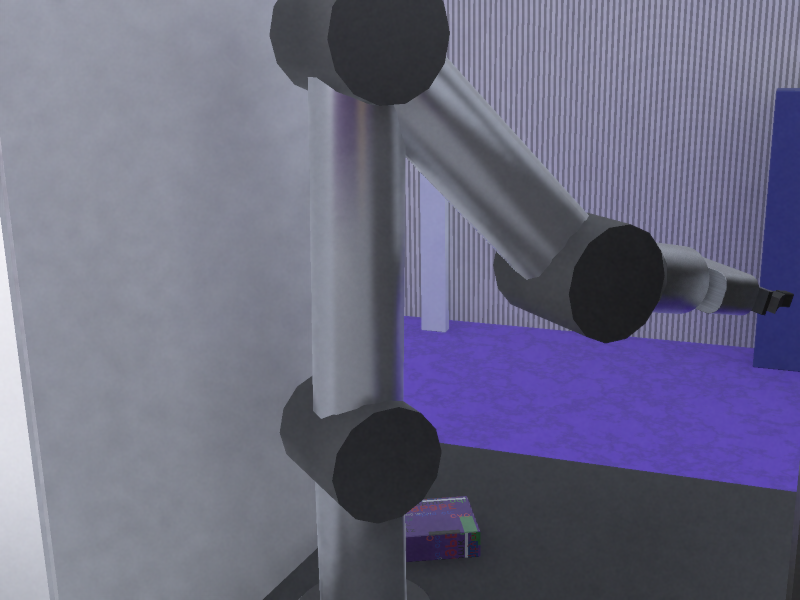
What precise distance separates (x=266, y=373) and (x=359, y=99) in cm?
29.1

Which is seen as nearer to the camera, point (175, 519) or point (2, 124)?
point (2, 124)

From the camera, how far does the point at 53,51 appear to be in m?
0.62

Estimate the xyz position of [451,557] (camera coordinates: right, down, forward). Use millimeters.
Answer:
(49, 244, 980)

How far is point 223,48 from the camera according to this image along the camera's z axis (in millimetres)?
780

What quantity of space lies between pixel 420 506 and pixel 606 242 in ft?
1.28

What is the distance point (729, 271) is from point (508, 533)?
1.115ft

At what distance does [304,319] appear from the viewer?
934 millimetres

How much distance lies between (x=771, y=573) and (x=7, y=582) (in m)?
0.66

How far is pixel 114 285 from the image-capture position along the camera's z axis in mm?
697

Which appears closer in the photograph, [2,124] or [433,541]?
[2,124]

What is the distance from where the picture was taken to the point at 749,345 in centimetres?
406.1

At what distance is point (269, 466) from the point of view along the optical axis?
90.6 centimetres

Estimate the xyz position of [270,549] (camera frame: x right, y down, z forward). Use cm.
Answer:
(-11.6, 22.3, 92.3)

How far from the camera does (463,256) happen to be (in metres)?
4.37

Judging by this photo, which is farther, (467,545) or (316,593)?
(467,545)

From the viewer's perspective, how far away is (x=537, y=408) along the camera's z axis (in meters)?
3.51
